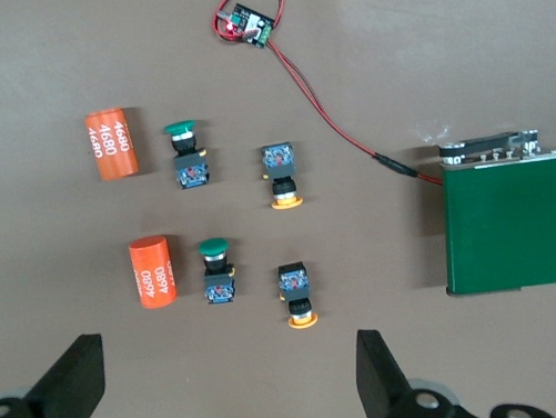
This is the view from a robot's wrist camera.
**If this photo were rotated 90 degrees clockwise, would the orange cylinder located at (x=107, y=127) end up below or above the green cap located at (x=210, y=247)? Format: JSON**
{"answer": "above"}

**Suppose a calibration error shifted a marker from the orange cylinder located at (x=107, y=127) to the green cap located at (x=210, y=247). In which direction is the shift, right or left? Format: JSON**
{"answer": "right"}

